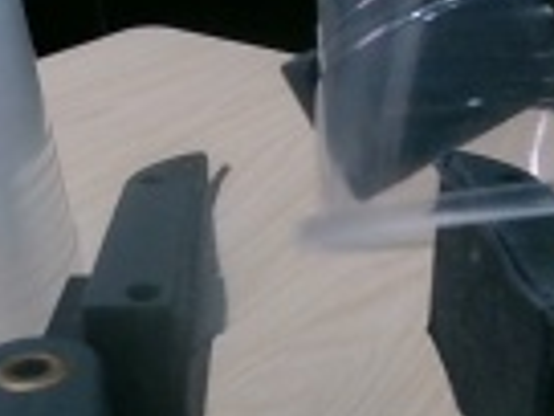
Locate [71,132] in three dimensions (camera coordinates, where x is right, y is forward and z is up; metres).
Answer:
(-0.119, 0.506, 0.044)

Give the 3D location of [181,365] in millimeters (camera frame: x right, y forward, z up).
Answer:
(-9, 80, -14)

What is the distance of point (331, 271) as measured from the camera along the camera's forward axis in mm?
375

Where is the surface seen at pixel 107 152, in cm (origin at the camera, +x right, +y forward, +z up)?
(-9.3, 48.2, 3.0)

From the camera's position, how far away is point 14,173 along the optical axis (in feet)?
0.516

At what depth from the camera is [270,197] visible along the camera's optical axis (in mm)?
432

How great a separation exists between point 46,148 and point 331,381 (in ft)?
0.561

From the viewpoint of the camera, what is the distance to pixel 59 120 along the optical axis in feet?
1.716

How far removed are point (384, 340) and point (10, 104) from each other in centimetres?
20.8

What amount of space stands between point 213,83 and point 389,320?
0.276 m

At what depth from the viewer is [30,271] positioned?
0.537ft

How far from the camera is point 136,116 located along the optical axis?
52.5 cm

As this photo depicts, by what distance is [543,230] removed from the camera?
89mm

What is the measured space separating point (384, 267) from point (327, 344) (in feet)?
0.197

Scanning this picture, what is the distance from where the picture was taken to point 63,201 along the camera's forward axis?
177 millimetres

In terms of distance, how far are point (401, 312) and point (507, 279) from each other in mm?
262

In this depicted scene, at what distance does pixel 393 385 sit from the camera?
310mm

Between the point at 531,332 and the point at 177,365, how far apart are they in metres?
0.032
